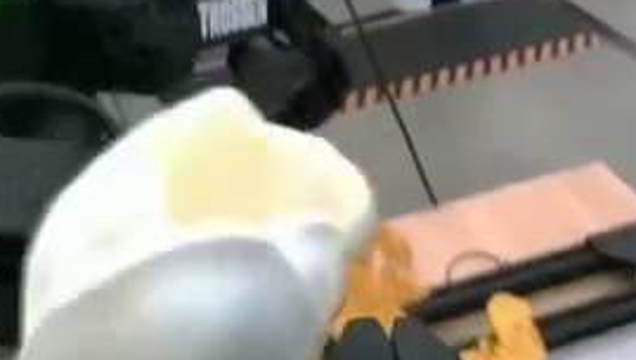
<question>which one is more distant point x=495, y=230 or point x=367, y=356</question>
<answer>point x=495, y=230</answer>
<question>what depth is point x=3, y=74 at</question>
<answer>roughly 1.0 feet</answer>
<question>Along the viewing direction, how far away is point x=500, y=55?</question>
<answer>roughly 8.8 feet</answer>
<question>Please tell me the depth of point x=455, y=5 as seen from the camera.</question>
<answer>roughly 9.9 feet</answer>
